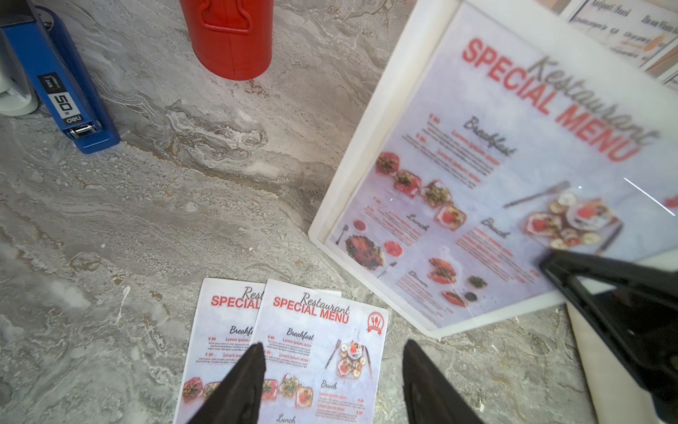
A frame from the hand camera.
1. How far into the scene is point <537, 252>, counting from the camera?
Approx. 138 millimeters.
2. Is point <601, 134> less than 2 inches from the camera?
No.
